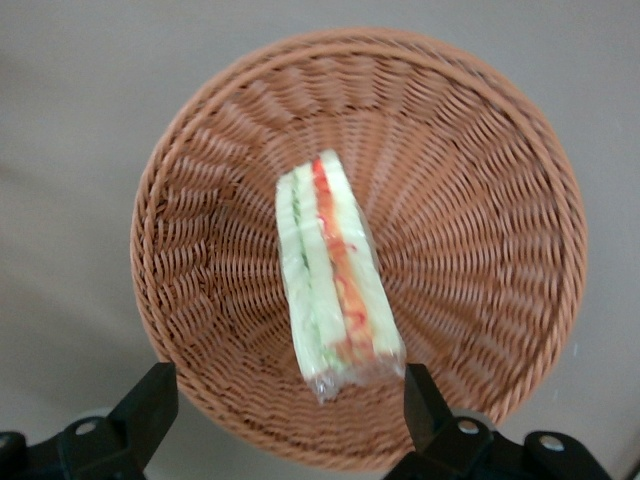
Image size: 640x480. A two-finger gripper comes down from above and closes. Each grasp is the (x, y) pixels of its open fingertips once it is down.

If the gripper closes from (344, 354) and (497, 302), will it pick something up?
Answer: No

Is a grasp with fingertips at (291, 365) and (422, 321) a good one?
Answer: Yes

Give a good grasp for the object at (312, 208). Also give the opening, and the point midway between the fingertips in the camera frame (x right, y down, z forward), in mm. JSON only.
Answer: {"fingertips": [[279, 334], [408, 292]], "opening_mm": 71, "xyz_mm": [10, 36, 203]}

